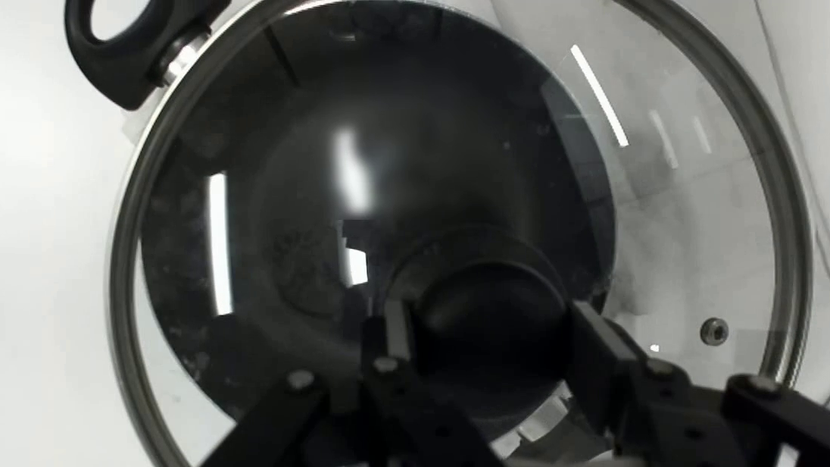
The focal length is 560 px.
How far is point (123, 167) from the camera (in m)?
0.391
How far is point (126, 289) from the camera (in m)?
0.203
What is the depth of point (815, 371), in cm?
39.7
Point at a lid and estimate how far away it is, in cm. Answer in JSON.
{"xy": [392, 139], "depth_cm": 20.4}
